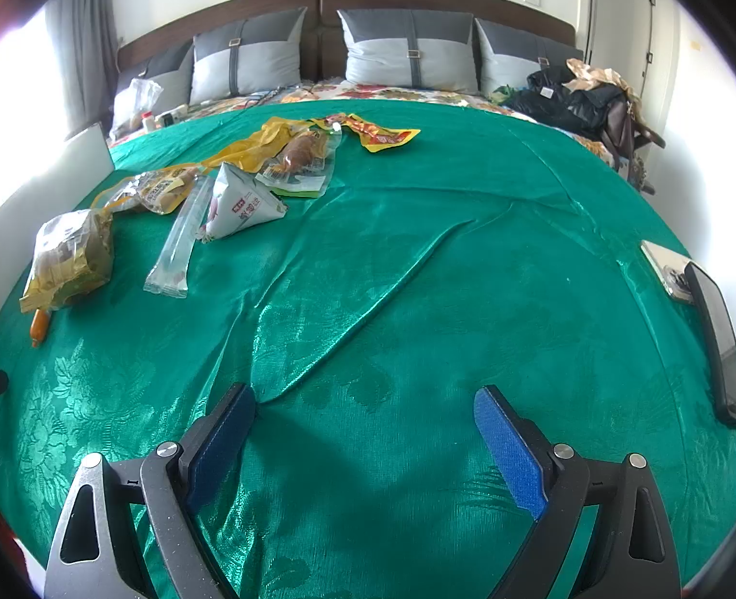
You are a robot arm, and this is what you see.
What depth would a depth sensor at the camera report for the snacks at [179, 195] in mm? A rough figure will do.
213

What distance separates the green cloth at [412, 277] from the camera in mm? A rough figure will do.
159

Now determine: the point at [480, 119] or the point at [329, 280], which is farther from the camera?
point at [480, 119]

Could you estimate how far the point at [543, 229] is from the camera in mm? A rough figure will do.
196

